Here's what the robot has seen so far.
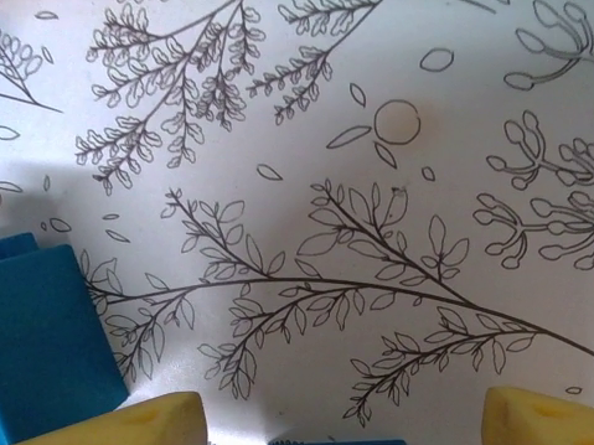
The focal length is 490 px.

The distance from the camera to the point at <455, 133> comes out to 9.2cm.
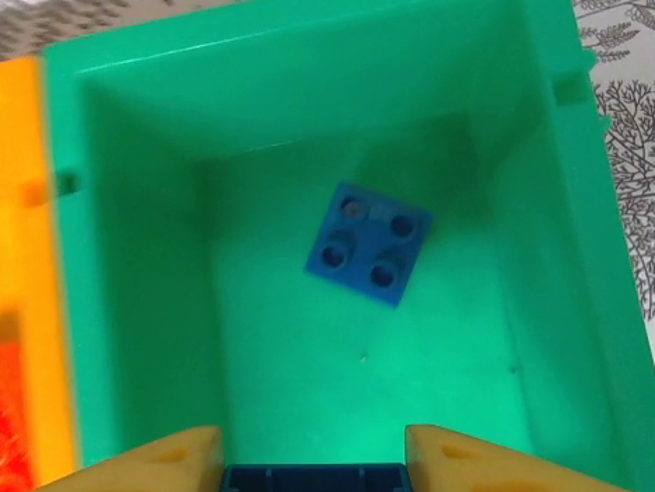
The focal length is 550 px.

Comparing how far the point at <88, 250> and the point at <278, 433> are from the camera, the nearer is the point at <88, 250>.
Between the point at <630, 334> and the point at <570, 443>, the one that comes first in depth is the point at <630, 334>.
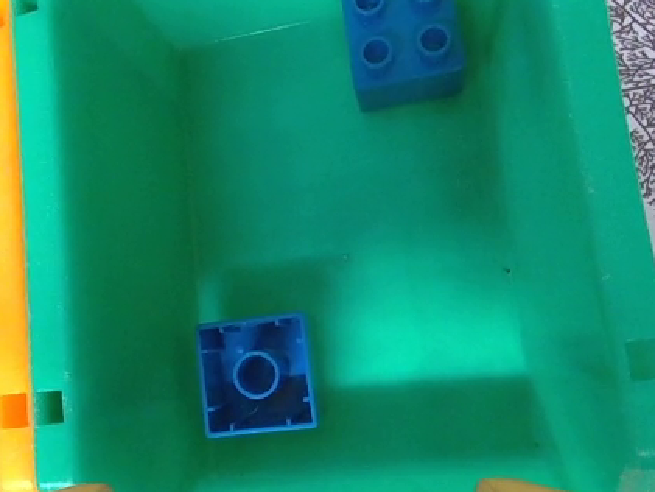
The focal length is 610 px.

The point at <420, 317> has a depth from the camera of 18.5cm.
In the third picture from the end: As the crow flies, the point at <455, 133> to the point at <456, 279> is 2.9cm.
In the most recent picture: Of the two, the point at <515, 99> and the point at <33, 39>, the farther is the point at <515, 99>.
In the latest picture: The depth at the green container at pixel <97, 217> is 13.6cm.
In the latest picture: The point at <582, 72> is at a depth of 11.3cm.
